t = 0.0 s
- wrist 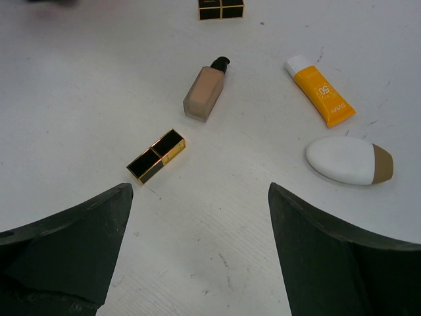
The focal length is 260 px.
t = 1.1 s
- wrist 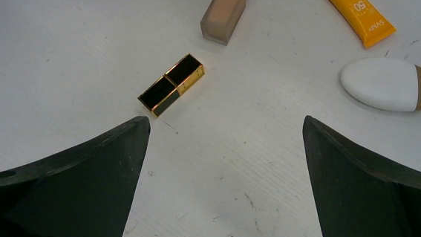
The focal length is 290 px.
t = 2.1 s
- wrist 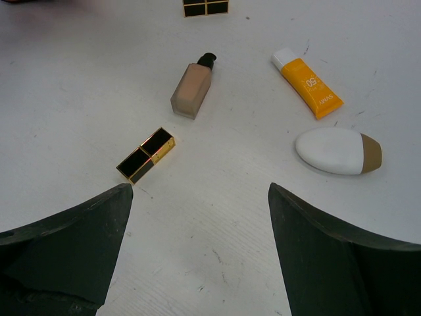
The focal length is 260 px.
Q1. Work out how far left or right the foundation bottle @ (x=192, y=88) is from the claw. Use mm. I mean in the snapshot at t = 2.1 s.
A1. left: 19 millimetres

